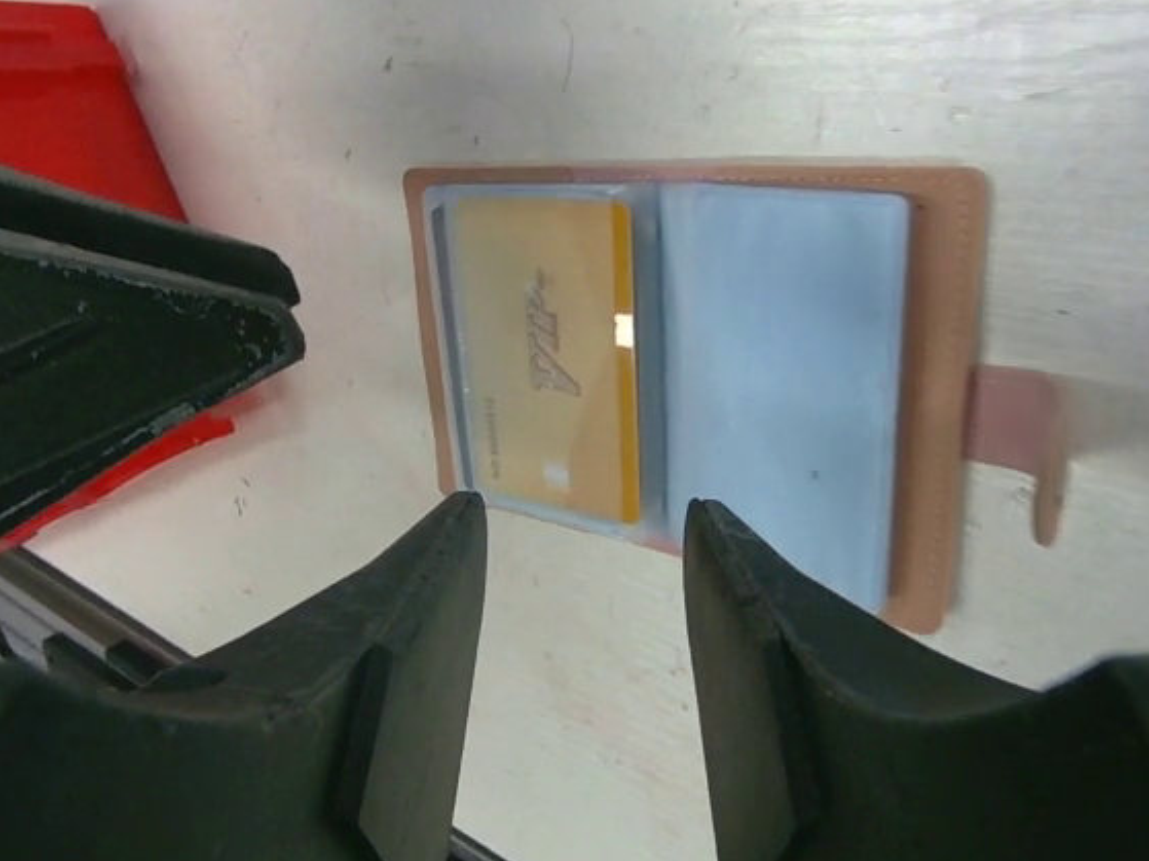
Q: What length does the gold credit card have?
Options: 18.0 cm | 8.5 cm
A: 8.5 cm
